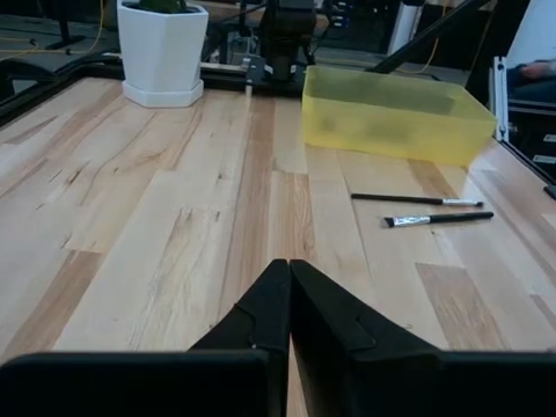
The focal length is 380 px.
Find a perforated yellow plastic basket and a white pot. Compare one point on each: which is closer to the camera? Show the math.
Perforated yellow plastic basket: at (388, 115), depth ≈ 48.1 cm
White pot: at (161, 38), depth ≈ 53.2 cm
Comparison: 48.1 < 53.2
Closer to the camera: perforated yellow plastic basket
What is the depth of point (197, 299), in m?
0.28
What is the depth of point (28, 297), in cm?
26.7
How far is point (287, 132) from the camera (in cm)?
55.7
